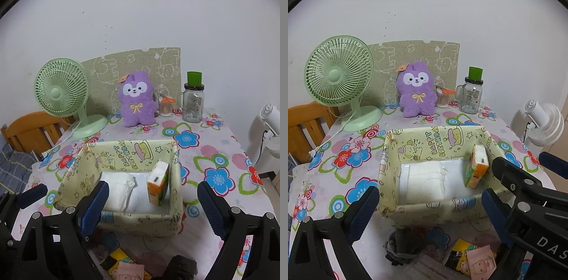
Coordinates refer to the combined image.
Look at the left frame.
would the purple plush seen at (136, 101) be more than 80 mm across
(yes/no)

yes

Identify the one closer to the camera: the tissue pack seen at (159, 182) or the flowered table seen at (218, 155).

the tissue pack

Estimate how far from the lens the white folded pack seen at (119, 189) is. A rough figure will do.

approx. 24 cm

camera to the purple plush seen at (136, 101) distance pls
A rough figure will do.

approx. 45 cm

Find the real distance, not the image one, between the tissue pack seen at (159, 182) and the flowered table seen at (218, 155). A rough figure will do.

approx. 22 cm

